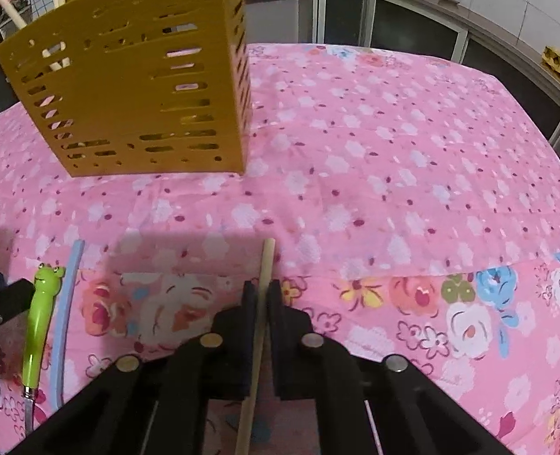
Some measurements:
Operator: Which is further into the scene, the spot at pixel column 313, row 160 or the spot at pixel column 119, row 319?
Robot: spot at pixel column 313, row 160
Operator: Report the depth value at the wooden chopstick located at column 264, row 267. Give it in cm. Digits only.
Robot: 13.5
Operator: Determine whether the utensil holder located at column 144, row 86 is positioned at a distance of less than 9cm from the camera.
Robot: no
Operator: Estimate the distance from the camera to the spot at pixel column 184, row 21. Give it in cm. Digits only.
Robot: 8.8
